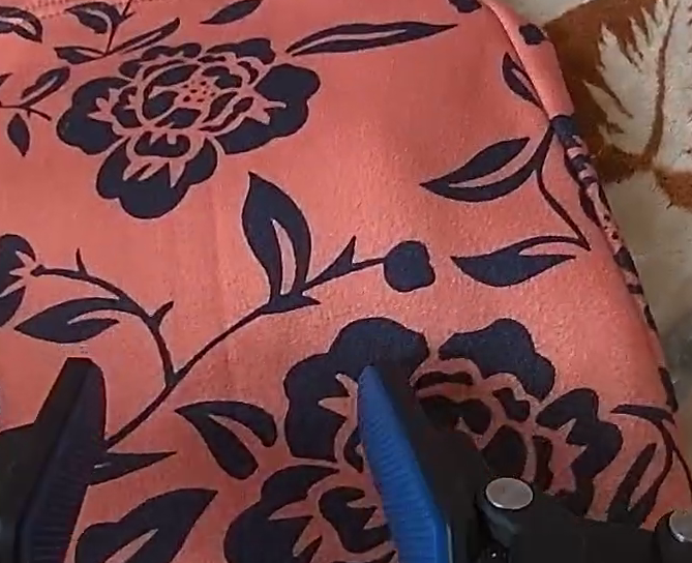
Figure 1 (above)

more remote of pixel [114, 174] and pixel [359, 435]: pixel [114, 174]
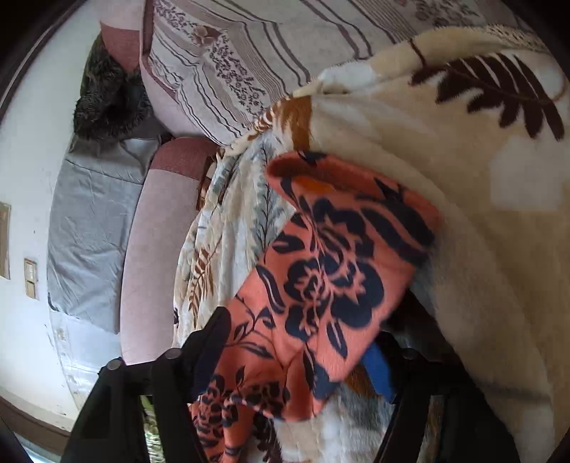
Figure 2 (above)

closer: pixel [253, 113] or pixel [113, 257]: pixel [253, 113]
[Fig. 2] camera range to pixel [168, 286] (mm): 454
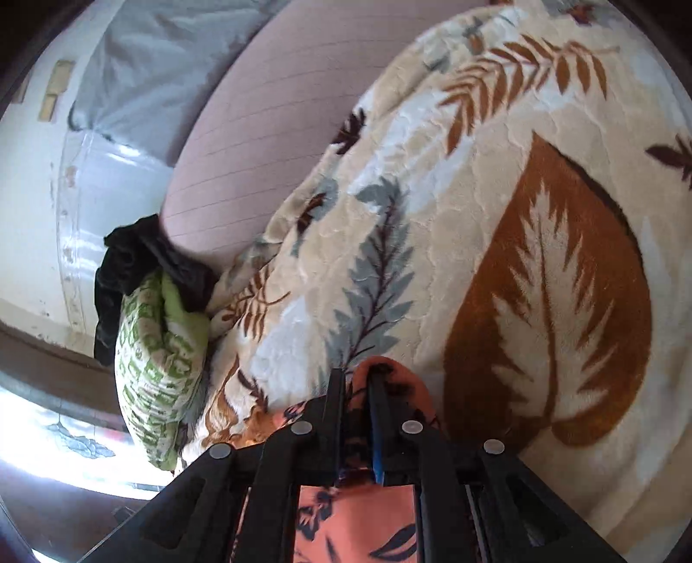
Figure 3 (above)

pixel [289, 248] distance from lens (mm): 292
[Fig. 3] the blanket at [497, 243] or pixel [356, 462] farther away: blanket at [497, 243]
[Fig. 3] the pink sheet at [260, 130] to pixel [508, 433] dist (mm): 341
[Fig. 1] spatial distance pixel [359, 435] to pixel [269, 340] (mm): 30
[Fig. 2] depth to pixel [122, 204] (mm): 462
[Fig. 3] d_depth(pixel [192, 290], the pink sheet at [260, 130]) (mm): 120
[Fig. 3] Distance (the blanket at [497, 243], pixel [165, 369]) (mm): 423
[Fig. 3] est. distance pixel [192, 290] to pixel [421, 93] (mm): 397
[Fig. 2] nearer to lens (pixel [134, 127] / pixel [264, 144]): pixel [264, 144]
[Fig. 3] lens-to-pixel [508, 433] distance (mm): 101
